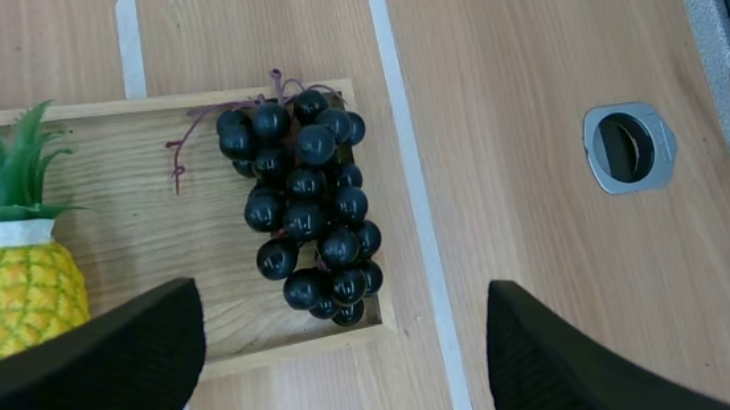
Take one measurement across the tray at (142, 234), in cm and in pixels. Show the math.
Real size ≈ 16.0 cm
Edges: (184, 95), (248, 368)
Size in pixels = √((248 − 184)² + (368 − 95)²) = 280 px
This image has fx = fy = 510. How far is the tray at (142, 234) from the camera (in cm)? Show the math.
Distance = focal length × real size ÷ size in pixels = 510 × 16.0 ÷ 280 = 29.1 cm
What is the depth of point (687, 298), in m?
0.381
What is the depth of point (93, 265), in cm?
28.3
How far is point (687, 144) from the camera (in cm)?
40.8
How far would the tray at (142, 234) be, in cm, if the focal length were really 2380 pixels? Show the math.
Distance = focal length × real size ÷ size in pixels = 2380 × 16.0 ÷ 280 = 136.0 cm
